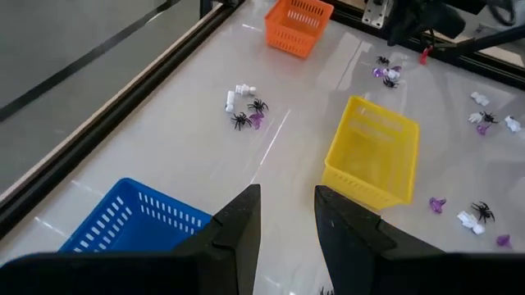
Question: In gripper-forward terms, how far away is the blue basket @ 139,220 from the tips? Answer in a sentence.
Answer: Depth-wise, along the approach, the blue basket @ 139,220 lies in front of the fingers by 15.9 centimeters.

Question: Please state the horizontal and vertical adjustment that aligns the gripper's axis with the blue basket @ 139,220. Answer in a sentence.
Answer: To line the gripper up with the blue basket @ 139,220 in its own frame, it should move 15.4 centimeters to the left and 12.4 centimeters down.

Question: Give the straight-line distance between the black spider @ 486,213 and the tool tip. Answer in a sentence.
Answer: The black spider @ 486,213 sits 43.5 centimeters from the gripper's fingertips.

